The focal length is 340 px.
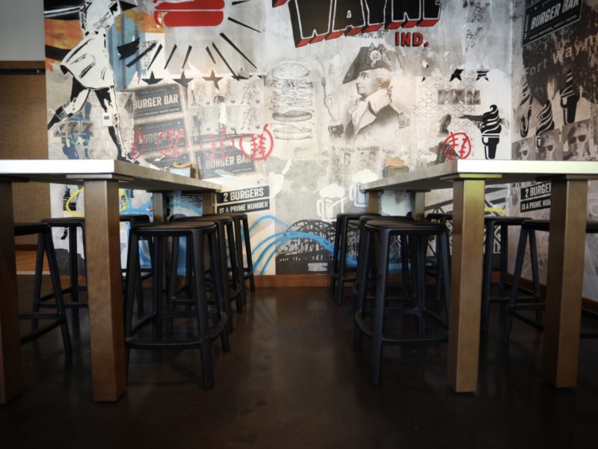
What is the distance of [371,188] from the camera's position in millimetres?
2842

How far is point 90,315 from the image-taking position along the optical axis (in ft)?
4.54

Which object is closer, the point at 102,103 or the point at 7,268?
the point at 7,268

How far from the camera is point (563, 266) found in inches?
56.8

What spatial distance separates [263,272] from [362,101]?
193cm

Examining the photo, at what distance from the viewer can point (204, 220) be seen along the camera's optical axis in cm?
214

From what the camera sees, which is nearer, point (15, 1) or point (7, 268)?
point (7, 268)

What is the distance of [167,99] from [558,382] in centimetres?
355

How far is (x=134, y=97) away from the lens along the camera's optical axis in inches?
130

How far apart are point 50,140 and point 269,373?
10.4ft

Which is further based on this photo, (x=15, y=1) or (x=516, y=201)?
(x=15, y=1)

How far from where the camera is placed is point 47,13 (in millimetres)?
3234

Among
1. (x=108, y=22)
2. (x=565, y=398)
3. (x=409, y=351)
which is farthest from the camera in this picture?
(x=108, y=22)

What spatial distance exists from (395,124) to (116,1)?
114 inches

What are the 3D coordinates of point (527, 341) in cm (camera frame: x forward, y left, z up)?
(204, -136, -69)

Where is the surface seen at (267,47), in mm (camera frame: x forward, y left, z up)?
(3285, 304, 1692)

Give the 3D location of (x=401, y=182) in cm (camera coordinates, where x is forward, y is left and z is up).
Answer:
(192, -58, 24)

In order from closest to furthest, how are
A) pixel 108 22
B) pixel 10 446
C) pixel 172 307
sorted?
pixel 10 446 < pixel 172 307 < pixel 108 22

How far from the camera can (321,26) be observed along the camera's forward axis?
3.29 m

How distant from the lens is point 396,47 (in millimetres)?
3320

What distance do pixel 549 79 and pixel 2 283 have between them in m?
3.92

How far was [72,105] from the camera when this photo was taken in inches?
130

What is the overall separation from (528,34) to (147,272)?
4073 mm
